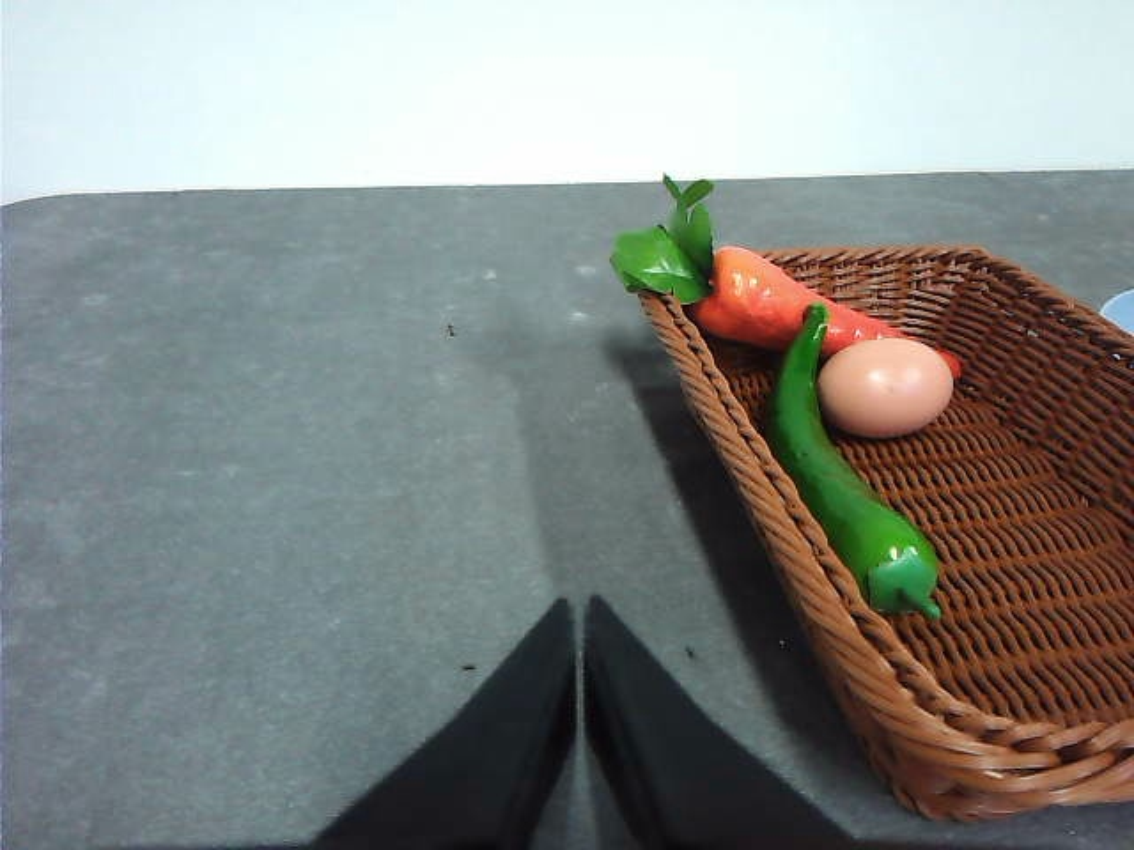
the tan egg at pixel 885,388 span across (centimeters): 6
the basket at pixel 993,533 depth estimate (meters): 0.32
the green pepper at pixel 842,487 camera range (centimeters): 28
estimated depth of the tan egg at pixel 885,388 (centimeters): 34
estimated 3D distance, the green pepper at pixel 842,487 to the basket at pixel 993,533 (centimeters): 8
